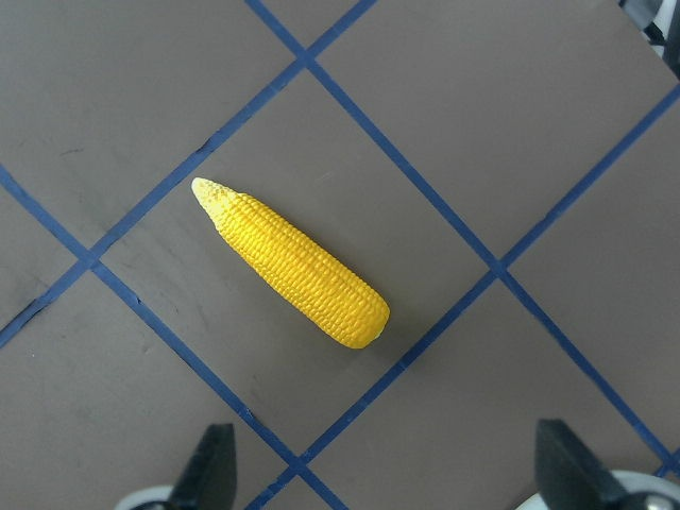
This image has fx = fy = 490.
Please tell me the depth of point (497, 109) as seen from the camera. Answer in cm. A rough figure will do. 42cm.
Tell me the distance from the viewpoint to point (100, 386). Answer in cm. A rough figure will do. 39cm.
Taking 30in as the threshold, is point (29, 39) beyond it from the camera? No.
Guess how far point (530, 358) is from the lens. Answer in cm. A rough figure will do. 43cm.
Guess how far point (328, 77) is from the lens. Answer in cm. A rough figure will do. 40cm.
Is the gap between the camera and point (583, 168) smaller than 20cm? No.
